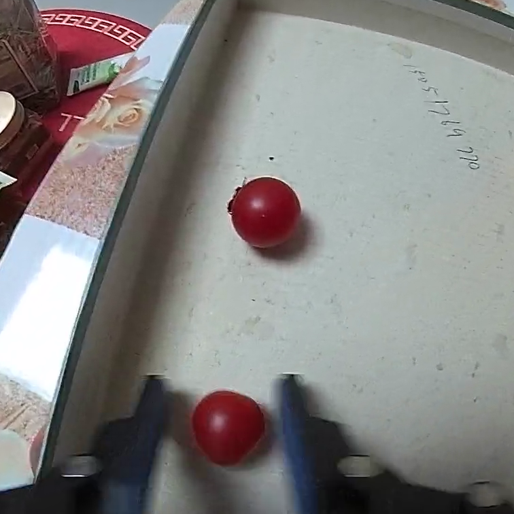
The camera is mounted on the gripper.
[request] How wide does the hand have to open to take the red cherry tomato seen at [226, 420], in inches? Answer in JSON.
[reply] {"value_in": 0.8}
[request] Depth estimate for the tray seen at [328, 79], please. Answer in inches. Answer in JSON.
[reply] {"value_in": 6.7}
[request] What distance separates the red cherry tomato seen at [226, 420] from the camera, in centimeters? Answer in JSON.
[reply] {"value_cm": 11.1}
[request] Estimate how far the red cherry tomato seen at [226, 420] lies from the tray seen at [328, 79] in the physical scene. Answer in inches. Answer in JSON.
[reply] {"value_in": 5.9}
